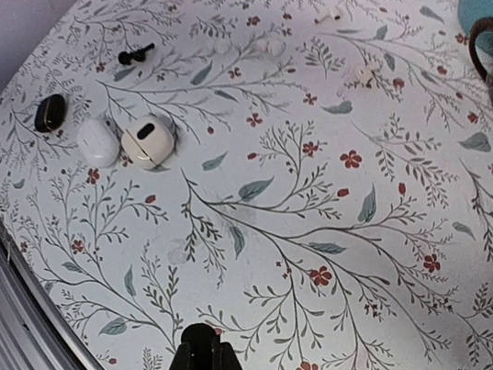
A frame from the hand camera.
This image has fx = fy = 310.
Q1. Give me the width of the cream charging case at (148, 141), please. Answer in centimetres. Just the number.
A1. 4.4

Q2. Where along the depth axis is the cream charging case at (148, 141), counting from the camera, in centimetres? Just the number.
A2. 28.0

